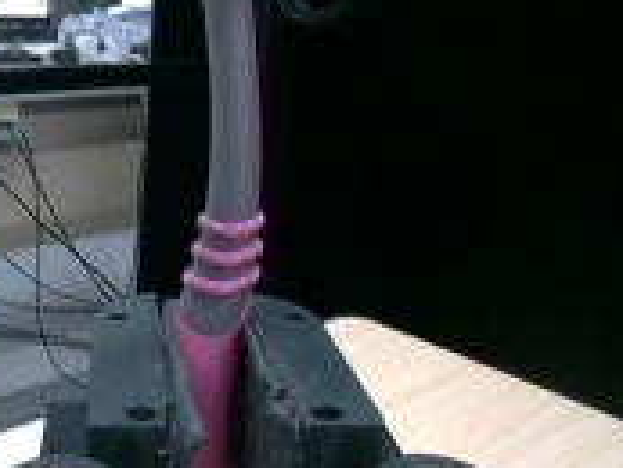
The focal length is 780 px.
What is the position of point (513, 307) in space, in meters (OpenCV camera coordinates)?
(0.304, 0.119, 1.311)

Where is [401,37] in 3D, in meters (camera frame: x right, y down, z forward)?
(0.135, -0.314, 1.362)

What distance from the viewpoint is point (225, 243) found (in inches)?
3.62

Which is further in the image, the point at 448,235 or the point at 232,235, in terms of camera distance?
the point at 448,235

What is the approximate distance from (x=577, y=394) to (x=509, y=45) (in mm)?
529

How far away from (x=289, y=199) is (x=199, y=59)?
327 millimetres

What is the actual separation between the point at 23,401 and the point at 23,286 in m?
0.323

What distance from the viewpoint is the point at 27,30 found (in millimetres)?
1898

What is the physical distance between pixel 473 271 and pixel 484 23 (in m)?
0.379

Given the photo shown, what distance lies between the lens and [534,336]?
1.296 metres

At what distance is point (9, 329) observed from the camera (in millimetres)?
1971

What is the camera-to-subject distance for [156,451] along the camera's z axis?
0.245 feet

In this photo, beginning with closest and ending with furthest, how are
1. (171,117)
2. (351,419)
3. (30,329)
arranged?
(351,419) < (171,117) < (30,329)

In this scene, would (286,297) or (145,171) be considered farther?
(286,297)

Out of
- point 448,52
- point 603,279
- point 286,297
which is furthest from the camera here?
point 286,297

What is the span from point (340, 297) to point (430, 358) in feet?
2.742

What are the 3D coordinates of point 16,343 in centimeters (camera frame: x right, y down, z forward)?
(-77.1, 28.5, 193.9)

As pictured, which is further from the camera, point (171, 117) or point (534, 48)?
point (171, 117)

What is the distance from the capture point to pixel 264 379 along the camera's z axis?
0.087 m

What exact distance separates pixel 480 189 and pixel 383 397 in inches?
30.19

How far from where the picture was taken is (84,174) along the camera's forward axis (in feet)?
5.831

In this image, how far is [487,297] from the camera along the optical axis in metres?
1.334

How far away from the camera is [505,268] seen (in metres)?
1.307
